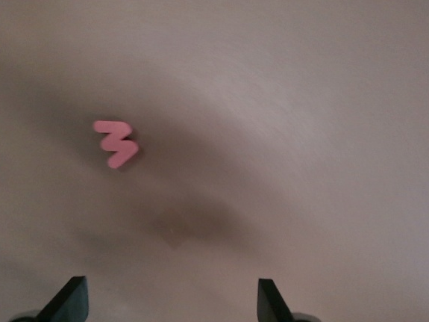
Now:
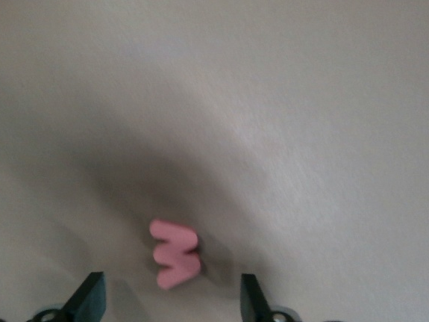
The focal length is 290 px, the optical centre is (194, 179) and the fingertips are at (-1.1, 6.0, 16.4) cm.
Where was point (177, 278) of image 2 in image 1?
[122, 159]
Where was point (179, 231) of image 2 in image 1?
[115, 124]
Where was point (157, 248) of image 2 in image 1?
[102, 140]
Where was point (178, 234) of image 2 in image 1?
[115, 126]
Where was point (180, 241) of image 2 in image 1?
[117, 131]
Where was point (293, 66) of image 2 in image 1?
out of view
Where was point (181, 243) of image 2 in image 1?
[118, 132]
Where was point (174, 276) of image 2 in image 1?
[120, 158]
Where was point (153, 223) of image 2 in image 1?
[96, 123]
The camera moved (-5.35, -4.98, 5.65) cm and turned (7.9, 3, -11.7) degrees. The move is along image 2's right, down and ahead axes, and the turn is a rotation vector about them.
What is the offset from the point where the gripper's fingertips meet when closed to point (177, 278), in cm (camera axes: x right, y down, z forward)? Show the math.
Same point in image 1: (122, 159)
Lens distortion: small
Without the rotation = (122, 159) rotated by (-7.9, -3, 11.7) degrees = (108, 183)
Shift in y = 183 - 278 = -95 px
Pixels from centre = 183 - 179 = 4 px
Depth = (focal length · move down - pixels from centre · move ahead) / shift = (290 · (-4.98) - 4 · 5.65) / (-95) = (-1444.2 - 22.6) / (-95) = -1466.8 / (-95) = 15.4 cm
Right of the camera = (x - centre x) · depth / focal length = (177 - 194) · 15.4 / 290 = -0.9 cm
Down from the camera = (y - centre y) · depth / focal length = (278 - 179) · 15.4 / 290 = 5.3 cm
Offset = (right, down, depth) - fingertips = (-0.9, 5.3, 15.4) - (-1.1, 6.0, 16.4) = (0.2, -0.7, -1.0) cm
If I closed now, would that point be between the fingertips? yes
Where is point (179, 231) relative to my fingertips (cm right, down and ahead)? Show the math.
Same point in image 1: (115, 124)
Lens distortion: small
Without the rotation = (115, 124) rotated by (-7.9, -3, 11.7) degrees = (109, 148)
Shift in y = 148 - 231 = -83 px
Pixels from centre = 148 - 179 = -31 px
Depth = (focal length · move down - pixels from centre · move ahead) / shift = (290 · (-4.98) - (-31) · 5.65) / (-83) = (-1444.2 - (-175.15)) / (-83) = -1269.05 / (-83) = 15.3 cm
Right of the camera = (x - centre x) · depth / focal length = (179 - 194) · 15.3 / 290 = -0.8 cm
Down from the camera = (y - centre y) · depth / focal length = (231 - 179) · 15.3 / 290 = 2.7 cm
Offset = (right, down, depth) - fingertips = (-0.8, 2.7, 15.3) - (-1.1, 6.0, 16.4) = (0.3, -3.3, -1.1) cm
If I closed now, would that point be between the fingertips? no
